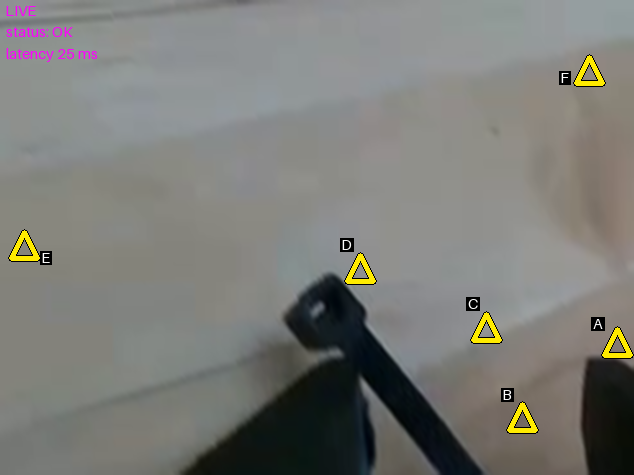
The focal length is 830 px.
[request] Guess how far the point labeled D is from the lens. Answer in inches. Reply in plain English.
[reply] 4.3 inches.
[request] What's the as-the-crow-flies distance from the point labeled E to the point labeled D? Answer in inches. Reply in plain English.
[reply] Just about 1.6 inches.
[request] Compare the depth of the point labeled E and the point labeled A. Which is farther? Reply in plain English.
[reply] The point labeled A, it's more distant.
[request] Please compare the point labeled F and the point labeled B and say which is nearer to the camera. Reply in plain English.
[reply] The point labeled B, by the look of it.
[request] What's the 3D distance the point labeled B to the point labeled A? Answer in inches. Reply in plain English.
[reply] Approximately 0.9 inches.
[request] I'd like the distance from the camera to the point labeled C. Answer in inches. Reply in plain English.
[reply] The point labeled C sits about 4.5 inches away.
